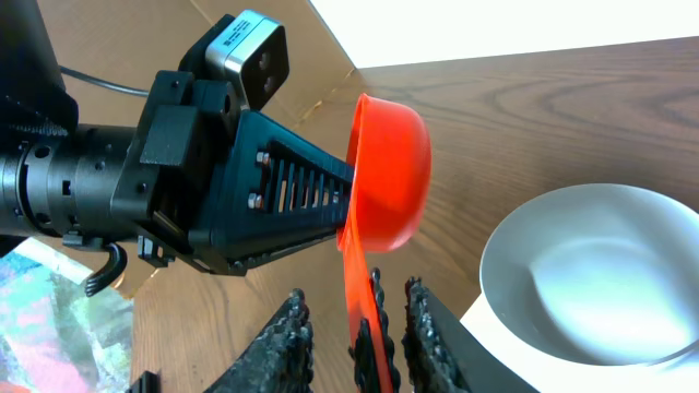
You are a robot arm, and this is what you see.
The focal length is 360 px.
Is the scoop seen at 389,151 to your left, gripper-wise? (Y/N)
N
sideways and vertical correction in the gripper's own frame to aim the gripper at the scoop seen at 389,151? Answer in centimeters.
right: 1.5 centimeters, up: 3.3 centimeters
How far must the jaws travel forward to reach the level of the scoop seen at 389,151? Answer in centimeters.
4.8 centimeters
